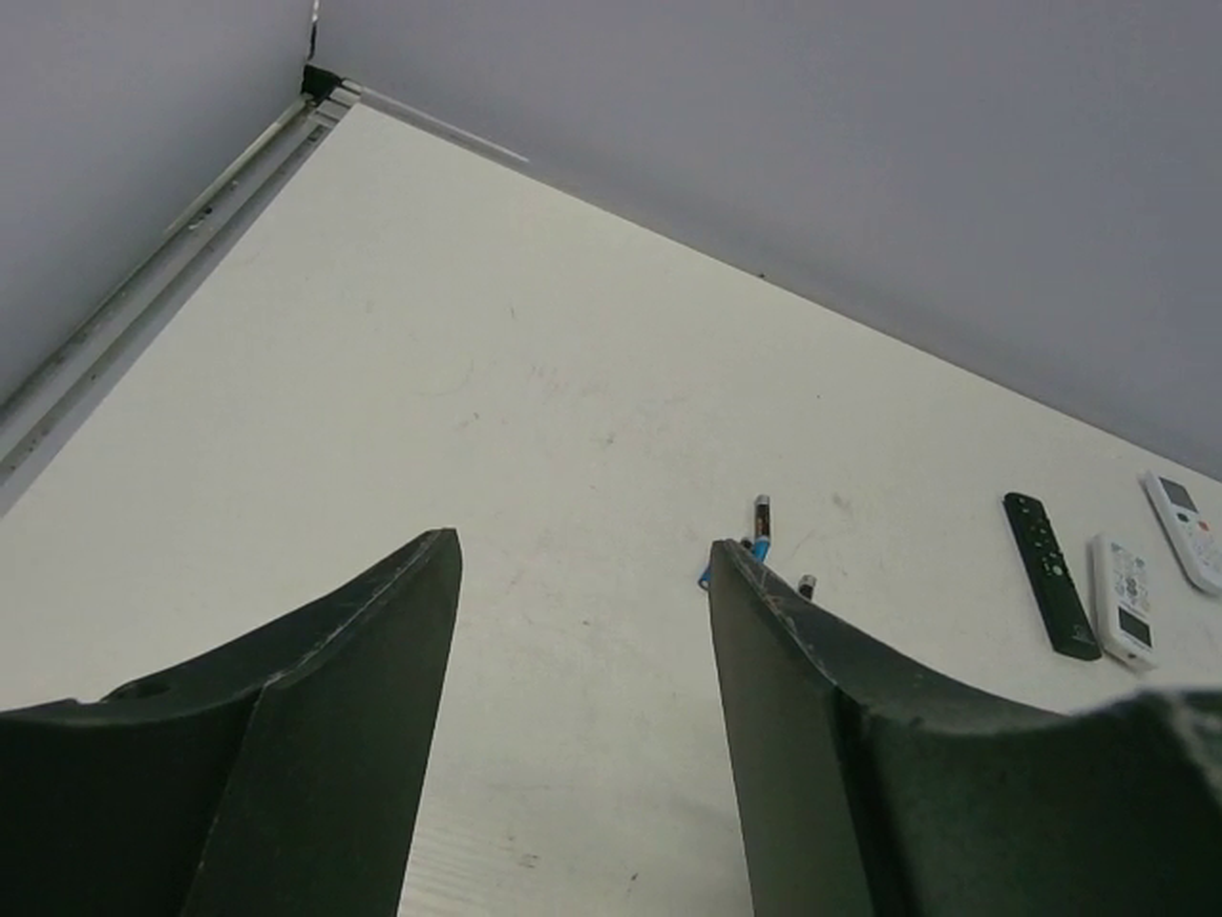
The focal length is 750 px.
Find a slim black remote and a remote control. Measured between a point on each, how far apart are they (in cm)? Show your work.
Slim black remote: at (1066, 625), depth ~ 57.4 cm
Remote control: at (1121, 577), depth ~ 62.6 cm
Gap in the image plane ~ 8.4 cm
Depth gap = 62.6 - 57.4 = 5.2 cm
Straight-line distance = sqrt(gap in the image plane**2 + depth gap**2) = sqrt(8.4**2 + 5.2**2) = 9.9 cm
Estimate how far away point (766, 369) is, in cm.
65.0
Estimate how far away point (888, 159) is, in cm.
67.2
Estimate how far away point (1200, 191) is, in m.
0.643
